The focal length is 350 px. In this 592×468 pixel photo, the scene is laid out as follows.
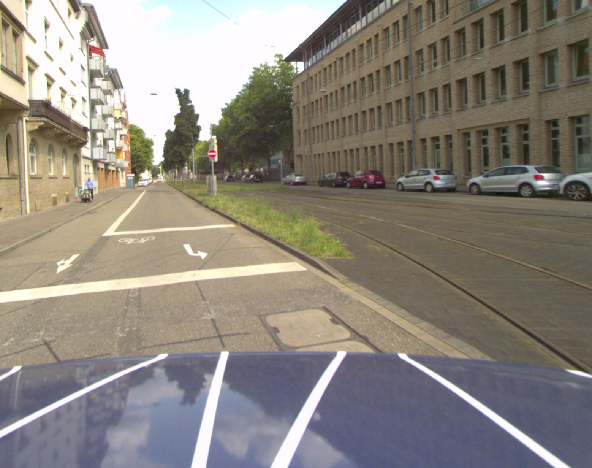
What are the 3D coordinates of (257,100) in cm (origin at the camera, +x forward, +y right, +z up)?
(4838, -579, 1948)

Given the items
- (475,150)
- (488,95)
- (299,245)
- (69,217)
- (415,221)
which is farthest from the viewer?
(475,150)

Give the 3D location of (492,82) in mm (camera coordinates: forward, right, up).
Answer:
(22366, 11397, 9159)

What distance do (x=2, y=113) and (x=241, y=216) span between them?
1060 centimetres

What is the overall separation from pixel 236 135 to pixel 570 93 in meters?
44.2

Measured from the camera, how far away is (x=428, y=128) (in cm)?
2755

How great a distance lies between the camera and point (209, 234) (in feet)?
31.6

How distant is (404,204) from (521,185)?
5.25m

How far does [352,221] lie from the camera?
11.3m

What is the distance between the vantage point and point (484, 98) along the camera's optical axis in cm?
2539

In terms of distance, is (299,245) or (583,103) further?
(583,103)

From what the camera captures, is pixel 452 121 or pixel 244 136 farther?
pixel 244 136

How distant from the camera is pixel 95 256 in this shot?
7.08m

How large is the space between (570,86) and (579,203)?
801 cm

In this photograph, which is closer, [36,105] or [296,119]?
[36,105]

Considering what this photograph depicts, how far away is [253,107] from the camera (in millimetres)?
49255

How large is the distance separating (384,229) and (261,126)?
4705 cm

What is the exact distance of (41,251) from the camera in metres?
7.64

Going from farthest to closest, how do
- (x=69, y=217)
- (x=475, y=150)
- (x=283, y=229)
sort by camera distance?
(x=475, y=150), (x=69, y=217), (x=283, y=229)

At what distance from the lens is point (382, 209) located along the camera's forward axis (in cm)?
1449

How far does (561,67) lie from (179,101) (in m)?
27.4

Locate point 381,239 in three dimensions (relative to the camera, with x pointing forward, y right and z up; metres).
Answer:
(8.49, 1.80, -0.07)

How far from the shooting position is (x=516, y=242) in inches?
328
